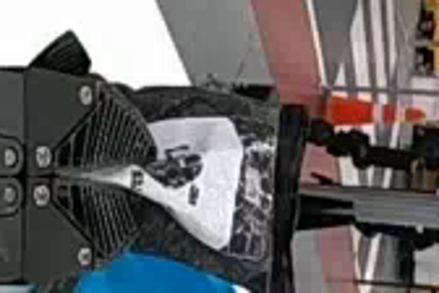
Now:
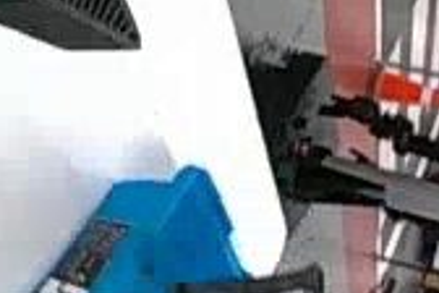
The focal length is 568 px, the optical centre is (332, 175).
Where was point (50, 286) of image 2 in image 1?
out of view
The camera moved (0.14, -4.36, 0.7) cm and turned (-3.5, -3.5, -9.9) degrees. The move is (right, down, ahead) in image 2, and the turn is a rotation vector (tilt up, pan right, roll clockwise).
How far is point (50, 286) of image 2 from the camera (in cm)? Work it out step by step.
In image 1: out of view, so can't triangulate
Depth ~ 40.6 cm
